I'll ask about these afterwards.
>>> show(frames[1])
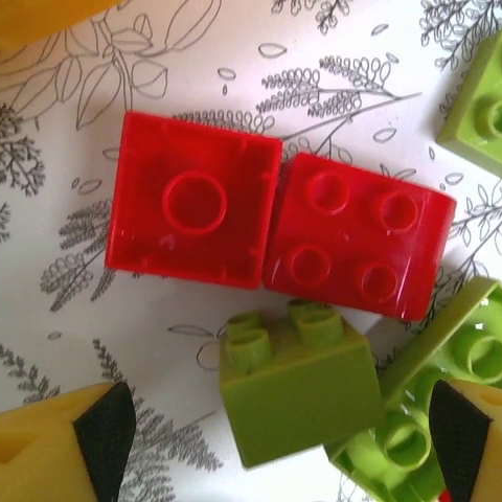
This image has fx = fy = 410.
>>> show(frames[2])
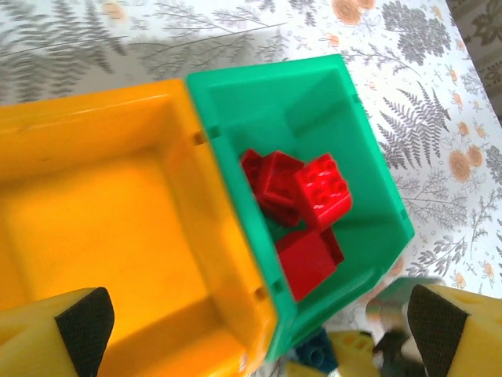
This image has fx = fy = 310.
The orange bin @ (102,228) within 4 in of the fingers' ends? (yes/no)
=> no
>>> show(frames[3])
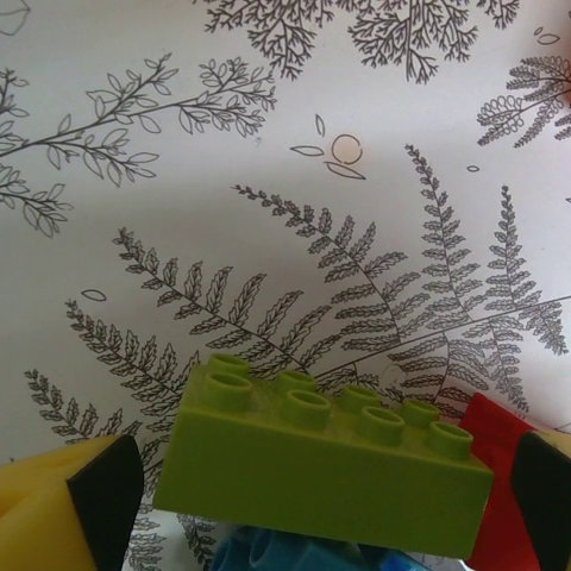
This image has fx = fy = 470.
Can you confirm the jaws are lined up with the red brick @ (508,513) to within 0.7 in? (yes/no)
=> no
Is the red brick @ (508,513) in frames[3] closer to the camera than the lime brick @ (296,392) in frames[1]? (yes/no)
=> no
